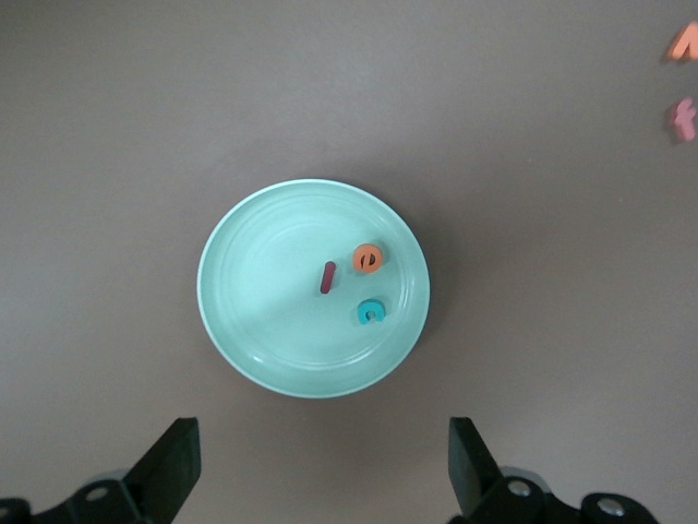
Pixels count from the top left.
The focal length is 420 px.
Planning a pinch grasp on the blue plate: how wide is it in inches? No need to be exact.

8 inches

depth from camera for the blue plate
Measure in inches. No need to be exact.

15 inches

